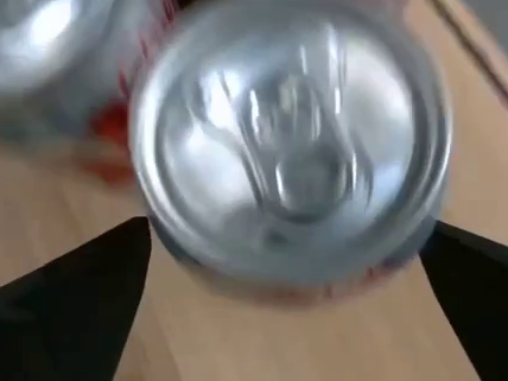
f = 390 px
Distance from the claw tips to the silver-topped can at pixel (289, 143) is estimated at 44 mm.
